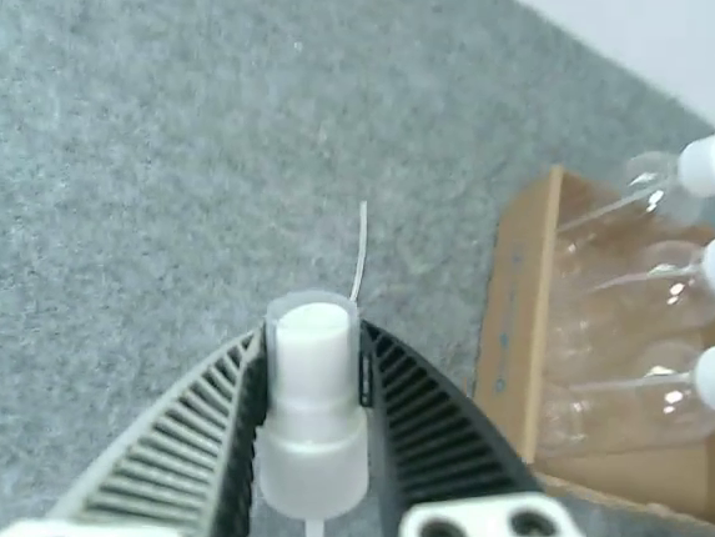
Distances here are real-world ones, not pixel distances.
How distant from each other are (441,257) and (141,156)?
172mm

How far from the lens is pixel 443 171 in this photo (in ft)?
1.137

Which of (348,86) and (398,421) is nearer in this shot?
(398,421)

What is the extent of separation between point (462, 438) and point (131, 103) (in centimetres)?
27.8

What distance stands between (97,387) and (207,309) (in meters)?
0.059

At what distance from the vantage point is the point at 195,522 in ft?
0.263

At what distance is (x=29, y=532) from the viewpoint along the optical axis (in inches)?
2.87

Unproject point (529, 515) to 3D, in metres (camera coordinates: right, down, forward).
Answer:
(0.024, 0.035, 0.079)

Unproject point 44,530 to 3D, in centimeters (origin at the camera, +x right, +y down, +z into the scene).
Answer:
(-4.2, 3.5, 7.4)

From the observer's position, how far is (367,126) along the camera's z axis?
1.115 ft

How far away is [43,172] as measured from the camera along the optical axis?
0.913 ft

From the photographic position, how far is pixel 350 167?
1.069 feet

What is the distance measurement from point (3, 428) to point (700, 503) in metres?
0.364

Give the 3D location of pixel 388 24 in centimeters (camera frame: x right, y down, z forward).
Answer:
(2.0, -15.9, 37.4)

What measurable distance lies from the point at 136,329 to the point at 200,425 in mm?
177

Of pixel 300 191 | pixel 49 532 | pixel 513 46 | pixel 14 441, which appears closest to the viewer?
pixel 49 532

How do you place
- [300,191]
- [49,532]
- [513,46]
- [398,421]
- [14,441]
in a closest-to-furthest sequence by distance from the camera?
1. [49,532]
2. [398,421]
3. [14,441]
4. [300,191]
5. [513,46]

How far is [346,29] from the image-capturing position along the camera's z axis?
1.188ft

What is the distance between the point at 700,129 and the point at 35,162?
469mm

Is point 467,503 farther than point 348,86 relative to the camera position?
No

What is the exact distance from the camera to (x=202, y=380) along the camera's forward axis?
113 mm

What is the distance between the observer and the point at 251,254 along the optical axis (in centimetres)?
28.5
